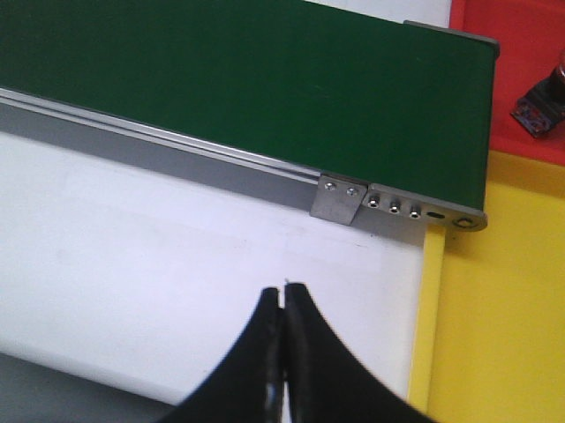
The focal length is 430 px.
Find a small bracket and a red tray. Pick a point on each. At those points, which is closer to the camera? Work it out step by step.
Small bracket: pixel (340, 196), depth ≈ 31.0 cm
Red tray: pixel (528, 26), depth ≈ 45.3 cm
Compare the depths: 31.0 < 45.3
Closer to the camera: small bracket
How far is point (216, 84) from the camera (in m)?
0.32
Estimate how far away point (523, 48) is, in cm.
44.1
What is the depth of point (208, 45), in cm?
33.4
